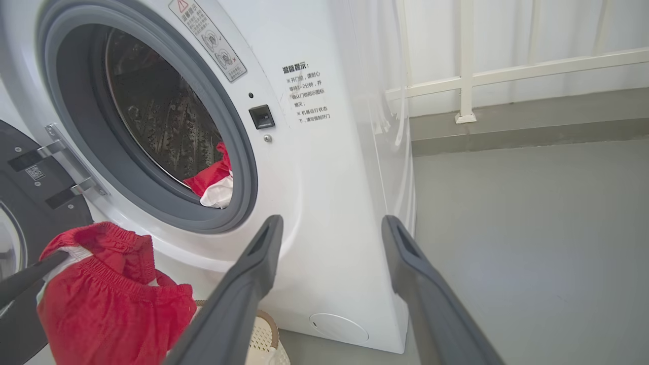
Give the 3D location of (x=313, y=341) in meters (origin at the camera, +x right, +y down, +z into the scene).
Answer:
(-0.022, 0.336, 0.512)

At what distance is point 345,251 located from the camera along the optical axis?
0.300 meters

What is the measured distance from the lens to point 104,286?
27.8 centimetres

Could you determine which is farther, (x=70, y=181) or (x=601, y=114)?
(x=601, y=114)

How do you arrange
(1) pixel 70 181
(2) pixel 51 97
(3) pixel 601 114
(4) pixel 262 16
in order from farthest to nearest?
(3) pixel 601 114
(1) pixel 70 181
(2) pixel 51 97
(4) pixel 262 16

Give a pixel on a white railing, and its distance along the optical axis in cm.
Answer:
(466,80), 84.6 cm

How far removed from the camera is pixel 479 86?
0.888 meters

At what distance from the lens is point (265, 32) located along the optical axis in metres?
0.182

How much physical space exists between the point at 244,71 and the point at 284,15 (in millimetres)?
73

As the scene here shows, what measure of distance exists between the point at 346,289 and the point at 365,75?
0.913ft

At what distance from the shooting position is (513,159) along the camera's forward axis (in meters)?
0.793

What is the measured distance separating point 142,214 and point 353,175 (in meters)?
0.434

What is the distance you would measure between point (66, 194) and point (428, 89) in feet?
3.332

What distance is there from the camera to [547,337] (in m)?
0.400

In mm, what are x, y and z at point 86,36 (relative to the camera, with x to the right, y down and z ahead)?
(-310, -188, 305)

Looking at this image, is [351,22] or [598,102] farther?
[598,102]

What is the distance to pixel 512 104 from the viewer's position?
0.934 meters

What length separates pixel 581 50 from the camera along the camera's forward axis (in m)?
0.717
